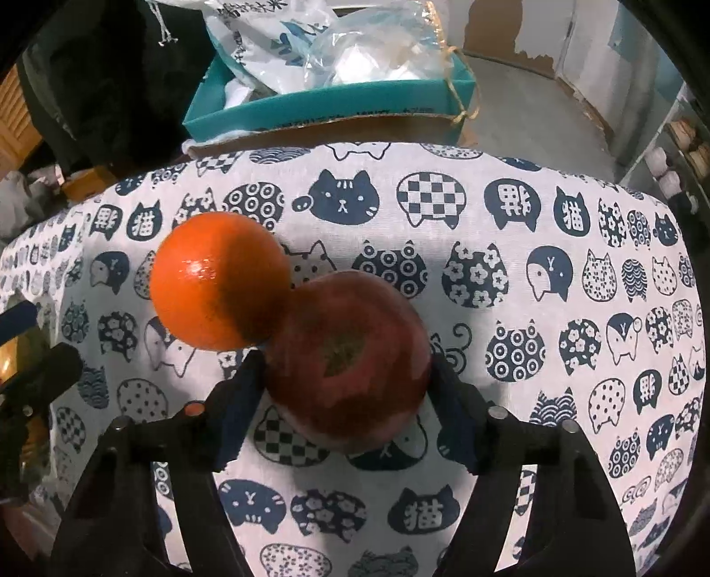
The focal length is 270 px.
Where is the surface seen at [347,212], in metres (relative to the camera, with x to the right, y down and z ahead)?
(0.002, -0.041, 0.148)

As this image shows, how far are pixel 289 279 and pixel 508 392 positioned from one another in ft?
0.425

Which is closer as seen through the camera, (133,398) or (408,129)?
(133,398)

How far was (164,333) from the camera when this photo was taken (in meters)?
0.142

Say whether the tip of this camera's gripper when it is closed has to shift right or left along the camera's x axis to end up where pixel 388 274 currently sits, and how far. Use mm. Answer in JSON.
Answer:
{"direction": "right", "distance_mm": 23}

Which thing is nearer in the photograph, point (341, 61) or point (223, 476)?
point (223, 476)

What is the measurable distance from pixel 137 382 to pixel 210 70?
1.380 ft

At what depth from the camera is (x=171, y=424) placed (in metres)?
0.064

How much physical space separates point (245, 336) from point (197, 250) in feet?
0.132

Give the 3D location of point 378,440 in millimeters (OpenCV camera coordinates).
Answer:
(13, 56, 88)

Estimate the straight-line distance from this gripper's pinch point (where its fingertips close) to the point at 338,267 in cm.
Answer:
4.9

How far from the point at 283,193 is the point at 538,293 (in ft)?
0.529

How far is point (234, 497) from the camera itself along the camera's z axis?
0.113m

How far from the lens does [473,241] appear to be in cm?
14.1

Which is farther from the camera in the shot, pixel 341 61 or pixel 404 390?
pixel 341 61

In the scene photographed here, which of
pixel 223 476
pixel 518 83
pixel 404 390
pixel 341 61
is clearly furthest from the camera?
pixel 518 83

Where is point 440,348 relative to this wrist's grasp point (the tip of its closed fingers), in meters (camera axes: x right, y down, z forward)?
(0.049, -0.005, 0.004)

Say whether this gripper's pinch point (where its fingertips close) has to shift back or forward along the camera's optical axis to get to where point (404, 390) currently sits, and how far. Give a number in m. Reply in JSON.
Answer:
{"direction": "back", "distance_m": 0.043}

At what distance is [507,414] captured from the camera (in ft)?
0.229

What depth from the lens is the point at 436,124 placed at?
27.6cm

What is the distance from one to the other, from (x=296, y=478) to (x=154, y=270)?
12.3 centimetres

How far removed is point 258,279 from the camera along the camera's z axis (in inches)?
3.98

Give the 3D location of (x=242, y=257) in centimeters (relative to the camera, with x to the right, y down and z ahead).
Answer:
(-3.8, -1.1, 9.7)

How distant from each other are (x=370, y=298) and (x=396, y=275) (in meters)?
0.058

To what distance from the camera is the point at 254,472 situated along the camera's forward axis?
0.119 m

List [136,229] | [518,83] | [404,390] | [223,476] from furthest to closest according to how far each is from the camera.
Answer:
1. [518,83]
2. [136,229]
3. [223,476]
4. [404,390]

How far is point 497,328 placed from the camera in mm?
133
